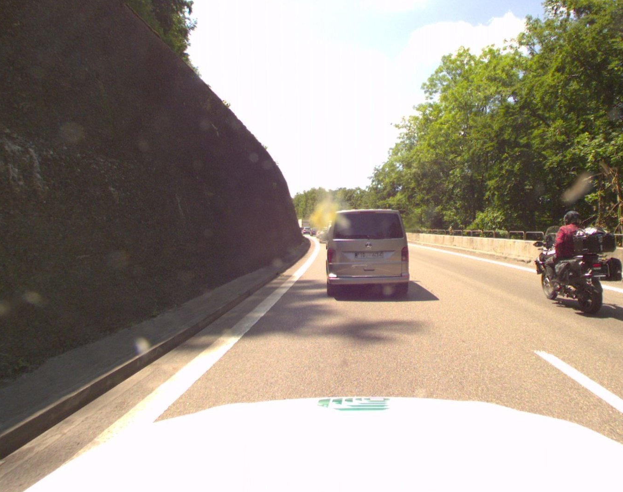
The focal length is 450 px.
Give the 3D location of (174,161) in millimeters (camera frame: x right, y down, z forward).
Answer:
(-3171, -1990, 10819)

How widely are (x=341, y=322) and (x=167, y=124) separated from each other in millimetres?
6795

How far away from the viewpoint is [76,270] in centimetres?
603

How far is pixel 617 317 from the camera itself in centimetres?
708

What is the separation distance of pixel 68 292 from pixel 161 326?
5.01 ft

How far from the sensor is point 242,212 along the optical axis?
16201 mm

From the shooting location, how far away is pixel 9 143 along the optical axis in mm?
5552

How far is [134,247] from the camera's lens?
7634 mm

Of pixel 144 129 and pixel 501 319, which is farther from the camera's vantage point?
pixel 144 129

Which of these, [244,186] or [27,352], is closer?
[27,352]

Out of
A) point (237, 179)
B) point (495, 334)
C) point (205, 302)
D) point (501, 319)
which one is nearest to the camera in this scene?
point (495, 334)

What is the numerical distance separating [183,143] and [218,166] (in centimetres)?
299

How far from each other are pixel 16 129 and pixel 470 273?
41.2 ft

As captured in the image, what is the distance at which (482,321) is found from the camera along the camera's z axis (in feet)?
23.5

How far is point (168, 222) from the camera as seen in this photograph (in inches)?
367

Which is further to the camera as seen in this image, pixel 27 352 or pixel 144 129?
pixel 144 129

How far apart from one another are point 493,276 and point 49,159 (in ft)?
39.2

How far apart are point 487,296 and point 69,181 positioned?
810 cm

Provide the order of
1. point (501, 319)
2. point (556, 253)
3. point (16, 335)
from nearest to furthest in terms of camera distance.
point (16, 335) → point (501, 319) → point (556, 253)

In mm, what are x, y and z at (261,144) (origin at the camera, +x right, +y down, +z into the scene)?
(-2941, -6147, 27561)

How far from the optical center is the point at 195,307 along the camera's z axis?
8648 millimetres

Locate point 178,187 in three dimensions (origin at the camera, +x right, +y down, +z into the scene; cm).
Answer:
(-299, -134, 1053)

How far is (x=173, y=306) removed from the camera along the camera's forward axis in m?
8.45
